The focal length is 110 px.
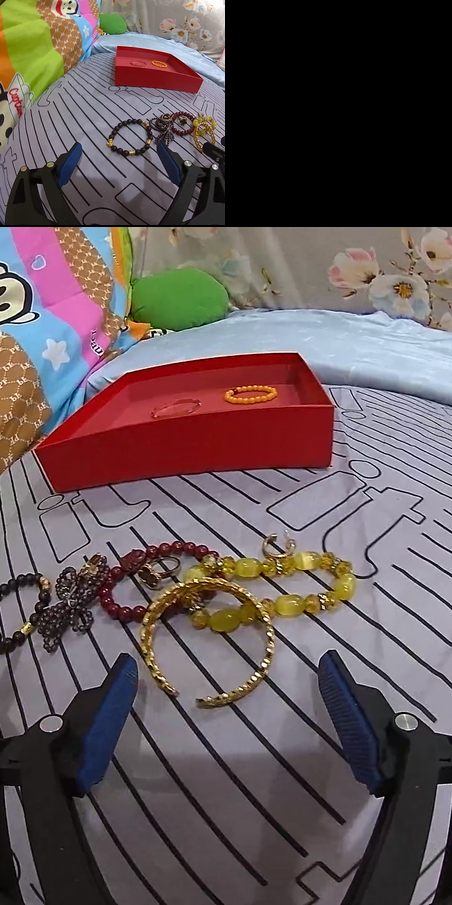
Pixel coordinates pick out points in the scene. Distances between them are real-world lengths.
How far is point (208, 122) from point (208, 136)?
0.045 meters

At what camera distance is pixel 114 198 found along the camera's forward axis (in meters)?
0.091

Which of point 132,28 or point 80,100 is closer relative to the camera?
point 80,100

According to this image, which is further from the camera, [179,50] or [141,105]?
[179,50]

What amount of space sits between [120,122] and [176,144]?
0.096 m

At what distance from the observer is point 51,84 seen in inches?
9.79

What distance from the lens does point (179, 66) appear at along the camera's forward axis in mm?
314

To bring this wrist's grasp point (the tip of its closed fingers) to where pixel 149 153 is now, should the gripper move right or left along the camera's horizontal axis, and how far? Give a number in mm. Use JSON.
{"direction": "right", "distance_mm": 43}

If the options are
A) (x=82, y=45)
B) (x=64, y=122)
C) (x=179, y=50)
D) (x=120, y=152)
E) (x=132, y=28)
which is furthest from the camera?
(x=132, y=28)

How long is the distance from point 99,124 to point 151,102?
0.110 metres

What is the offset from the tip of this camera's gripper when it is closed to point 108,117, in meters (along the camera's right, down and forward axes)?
(-0.014, -0.027, 0.043)

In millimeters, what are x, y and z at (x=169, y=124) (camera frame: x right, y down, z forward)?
(89, 19, 149)

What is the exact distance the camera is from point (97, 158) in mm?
126

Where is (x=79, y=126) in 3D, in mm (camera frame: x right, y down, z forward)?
(-52, 22, 159)

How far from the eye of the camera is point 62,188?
0.307 ft

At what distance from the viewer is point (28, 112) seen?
6.89 inches

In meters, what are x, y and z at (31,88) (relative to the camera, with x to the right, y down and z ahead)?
(-0.201, -0.058, 0.204)

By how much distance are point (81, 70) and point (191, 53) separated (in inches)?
36.97

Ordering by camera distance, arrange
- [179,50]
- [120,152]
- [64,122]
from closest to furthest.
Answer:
1. [120,152]
2. [64,122]
3. [179,50]

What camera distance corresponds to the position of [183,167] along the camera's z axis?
6.1 cm

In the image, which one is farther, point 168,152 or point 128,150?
point 128,150

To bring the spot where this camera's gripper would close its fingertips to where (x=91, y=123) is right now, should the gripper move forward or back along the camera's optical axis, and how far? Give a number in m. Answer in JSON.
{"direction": "forward", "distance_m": 0.034}

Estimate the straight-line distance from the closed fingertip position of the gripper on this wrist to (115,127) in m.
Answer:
0.028

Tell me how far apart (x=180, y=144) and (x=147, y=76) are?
0.154 metres

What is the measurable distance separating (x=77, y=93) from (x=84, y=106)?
0.150 ft

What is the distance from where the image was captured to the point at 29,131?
0.475 ft

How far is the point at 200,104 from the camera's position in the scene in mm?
203
